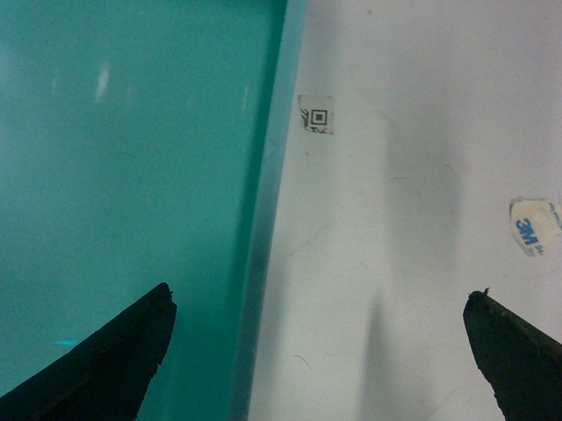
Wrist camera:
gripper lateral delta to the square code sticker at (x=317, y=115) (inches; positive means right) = 0.2
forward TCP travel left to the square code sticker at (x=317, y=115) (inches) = 4.2
